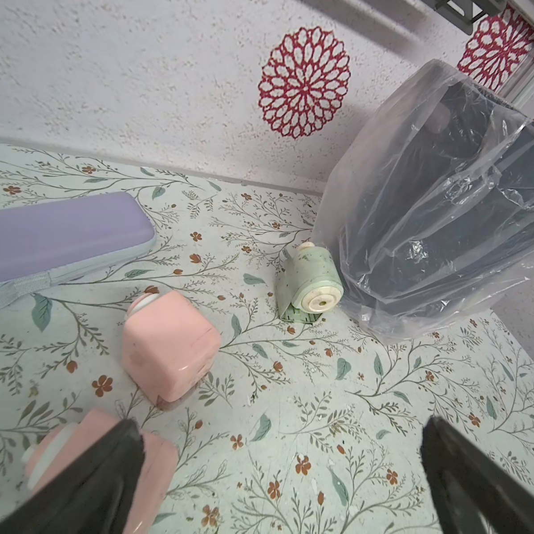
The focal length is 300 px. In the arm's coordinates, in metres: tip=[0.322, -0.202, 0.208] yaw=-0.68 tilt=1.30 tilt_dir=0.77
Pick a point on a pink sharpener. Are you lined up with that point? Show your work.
Pink sharpener: pixel (169, 345)
Spot straight below the gripper: (186, 526)
Gap right in the picture ~ -0.047 m
Gap up in the picture ~ 0.090 m
Picture right, in the arm's axes = (cos(yaw), sin(yaw)) = (cos(-0.68), sin(-0.68)) = (0.778, -0.629)
Picture up, in the arm's axes = (-sin(yaw), cos(yaw)) = (0.629, 0.778)
Move = gap right * picture right + gap up * picture up = -0.047 * (0.778, -0.629) + 0.090 * (0.629, 0.778) = (0.020, 0.100) m
Goal = tip + move = (0.322, -0.202) + (0.020, 0.100) = (0.342, -0.102) m
Length of the move = sqrt(0.020**2 + 0.100**2) = 0.102 m
Lined up (within 0.02 m)? 0.102 >= 0.02, so no
